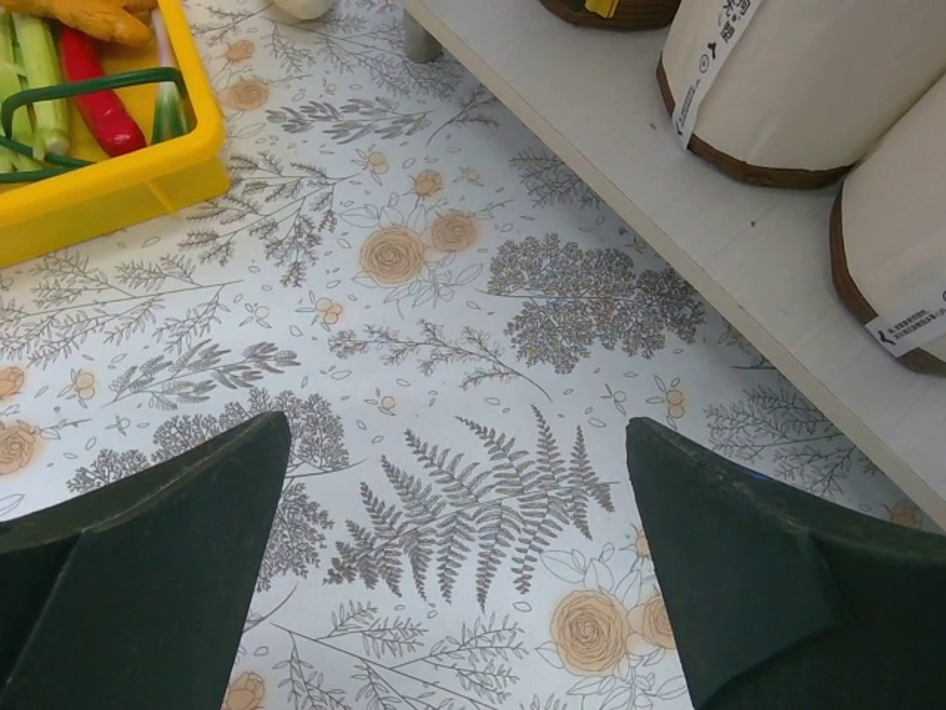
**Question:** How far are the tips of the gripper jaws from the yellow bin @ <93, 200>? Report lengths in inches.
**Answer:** The gap is 11.3 in.

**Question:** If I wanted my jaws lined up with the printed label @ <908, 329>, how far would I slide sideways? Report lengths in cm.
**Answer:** Best guess: 19.6 cm to the right.

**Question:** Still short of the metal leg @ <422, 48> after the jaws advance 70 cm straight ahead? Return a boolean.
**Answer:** false

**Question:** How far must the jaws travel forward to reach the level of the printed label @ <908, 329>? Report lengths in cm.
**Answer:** 9.0 cm along the approach axis.

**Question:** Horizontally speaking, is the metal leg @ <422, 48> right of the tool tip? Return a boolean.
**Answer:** false

